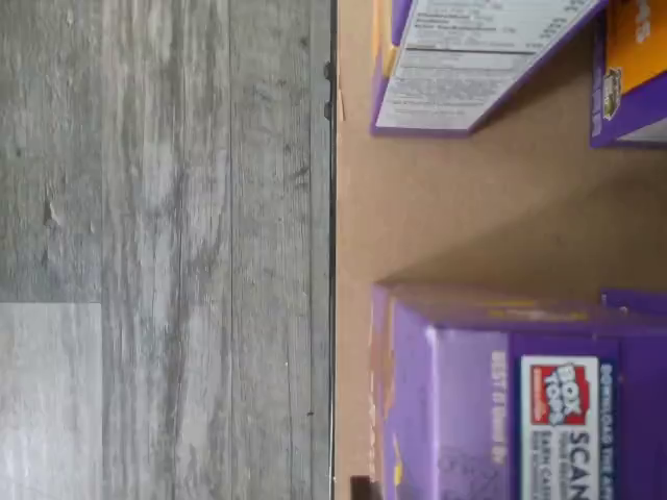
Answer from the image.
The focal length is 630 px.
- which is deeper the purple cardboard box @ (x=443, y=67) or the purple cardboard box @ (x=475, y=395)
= purple cardboard box @ (x=443, y=67)
